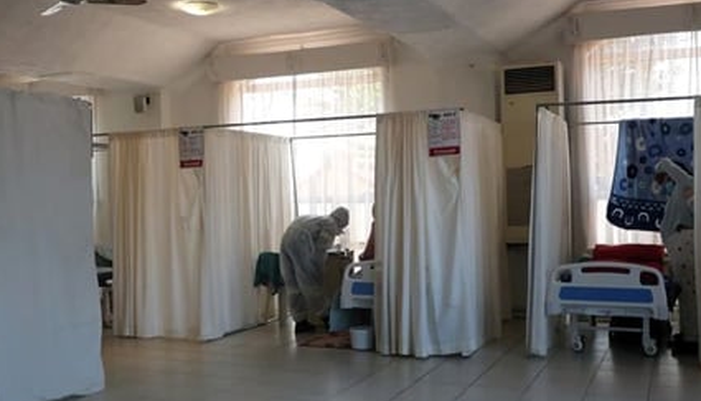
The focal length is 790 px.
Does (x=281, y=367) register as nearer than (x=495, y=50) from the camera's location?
Yes

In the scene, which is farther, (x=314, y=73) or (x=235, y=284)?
(x=314, y=73)

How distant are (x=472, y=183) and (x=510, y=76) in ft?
7.37

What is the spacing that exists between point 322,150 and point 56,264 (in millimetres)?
4652

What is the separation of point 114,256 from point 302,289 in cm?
198

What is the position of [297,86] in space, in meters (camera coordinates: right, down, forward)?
(-0.67, -1.43, 9.96)

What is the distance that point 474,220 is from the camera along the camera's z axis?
6.92 m

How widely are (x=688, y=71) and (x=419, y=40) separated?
2.80 meters

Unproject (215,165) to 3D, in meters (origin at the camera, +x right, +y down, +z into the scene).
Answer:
(-1.36, -0.35, 7.91)

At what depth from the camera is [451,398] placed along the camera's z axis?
552 centimetres

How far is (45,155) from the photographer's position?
17.8 ft

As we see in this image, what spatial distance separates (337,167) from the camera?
31.5 feet

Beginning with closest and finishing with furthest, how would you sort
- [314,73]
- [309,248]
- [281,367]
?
[281,367], [309,248], [314,73]

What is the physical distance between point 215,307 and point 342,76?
11.4 ft

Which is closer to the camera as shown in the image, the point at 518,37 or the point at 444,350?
the point at 444,350

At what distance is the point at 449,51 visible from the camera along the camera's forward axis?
28.1 feet

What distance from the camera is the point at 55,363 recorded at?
5413 millimetres

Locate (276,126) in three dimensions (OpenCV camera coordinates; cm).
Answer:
(-96, -95, 1013)

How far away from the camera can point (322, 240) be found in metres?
8.12

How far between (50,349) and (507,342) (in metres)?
4.12

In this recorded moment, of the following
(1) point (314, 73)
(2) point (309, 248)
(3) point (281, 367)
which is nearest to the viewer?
(3) point (281, 367)

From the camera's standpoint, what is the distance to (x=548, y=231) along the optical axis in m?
6.85

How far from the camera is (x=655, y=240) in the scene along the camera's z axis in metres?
8.49
